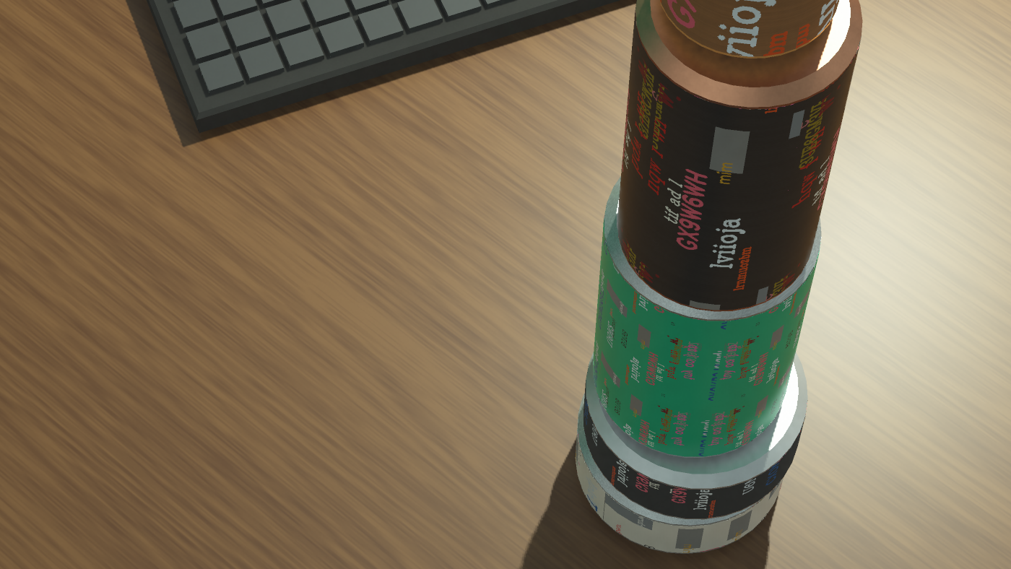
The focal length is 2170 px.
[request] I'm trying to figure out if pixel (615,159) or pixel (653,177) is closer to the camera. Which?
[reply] Pixel (653,177), it seems.
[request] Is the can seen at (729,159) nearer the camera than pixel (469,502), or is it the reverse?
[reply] I'd say the can seen at (729,159).
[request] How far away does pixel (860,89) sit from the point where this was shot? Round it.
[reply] Looks like 99 cm.
